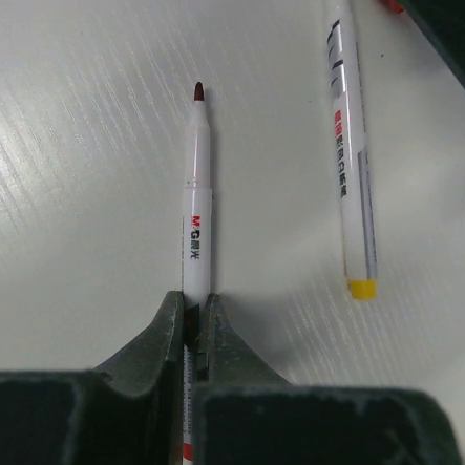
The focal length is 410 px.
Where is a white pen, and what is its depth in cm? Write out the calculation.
Position in the image: (341, 41)
Opposite edges: (336, 150), (365, 148)
Size in pixels = sqrt((365 - 336)^2 + (150 - 148)^2) = 29 px
Actual size ≈ 1.0 cm
Depth = focal length * actual size / size in pixels = 410 * 1.0 / 29 = 14.1 cm
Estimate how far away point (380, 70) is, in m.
0.146
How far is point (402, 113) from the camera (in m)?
0.148
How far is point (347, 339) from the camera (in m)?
0.156
